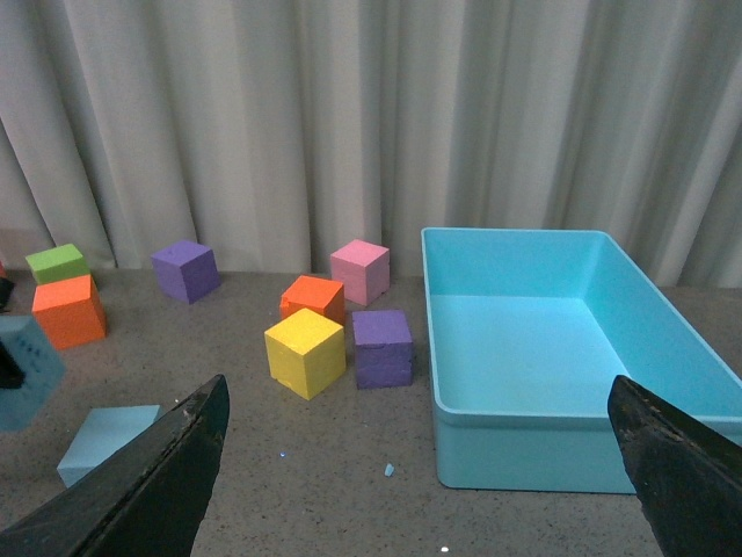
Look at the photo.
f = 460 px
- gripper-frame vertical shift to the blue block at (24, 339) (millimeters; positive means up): -123
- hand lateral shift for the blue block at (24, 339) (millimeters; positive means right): -250
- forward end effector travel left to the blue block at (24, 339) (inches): 7.1
